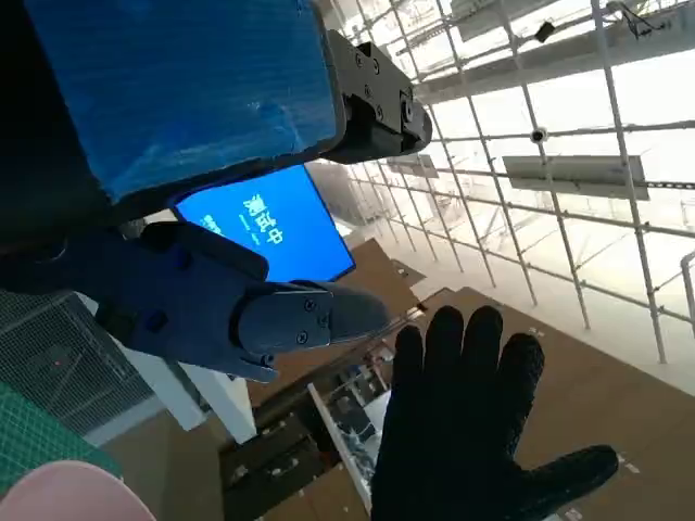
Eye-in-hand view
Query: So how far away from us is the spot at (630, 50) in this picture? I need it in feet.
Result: 7.3
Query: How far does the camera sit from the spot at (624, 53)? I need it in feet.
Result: 7.4
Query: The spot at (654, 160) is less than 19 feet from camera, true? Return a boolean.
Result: True
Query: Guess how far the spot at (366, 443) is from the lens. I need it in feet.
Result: 9.3
